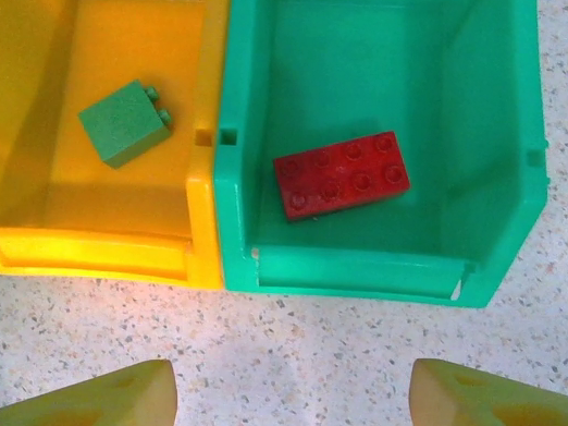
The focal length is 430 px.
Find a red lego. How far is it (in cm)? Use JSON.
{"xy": [341, 175], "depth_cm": 21.2}
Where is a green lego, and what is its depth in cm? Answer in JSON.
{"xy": [123, 125], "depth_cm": 22.6}
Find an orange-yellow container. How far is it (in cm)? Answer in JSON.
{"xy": [40, 36], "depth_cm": 22.5}
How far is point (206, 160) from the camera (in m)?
0.16
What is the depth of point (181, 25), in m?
0.25
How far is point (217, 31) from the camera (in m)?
0.17
